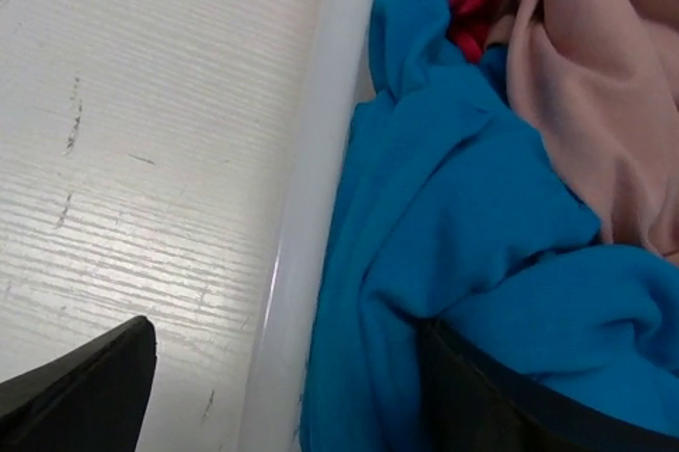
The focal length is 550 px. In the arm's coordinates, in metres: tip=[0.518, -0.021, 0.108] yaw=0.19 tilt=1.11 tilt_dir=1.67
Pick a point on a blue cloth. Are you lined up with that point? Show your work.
Blue cloth: at (456, 226)
Going straight down, the gripper lands at: (285, 331)
Error right in the image ~ 0.039 m
Error up in the image ~ 0.024 m
Image right, in the arm's axes = (cos(yaw), sin(yaw)) = (cos(0.19), sin(0.19)) = (0.982, 0.189)
Image up, in the arm's axes = (-sin(yaw), cos(yaw)) = (-0.189, 0.982)
Move = error right * image right + error up * image up = 0.039 * (0.982, 0.189) + 0.024 * (-0.189, 0.982) = (0.034, 0.031) m
Target = tip + move = (0.518, -0.021) + (0.034, 0.031) = (0.552, 0.010) m
Distance to move = sqrt(0.034**2 + 0.031**2) = 0.046 m
Lined up (within 0.02 m)? 0.046 >= 0.02, so no
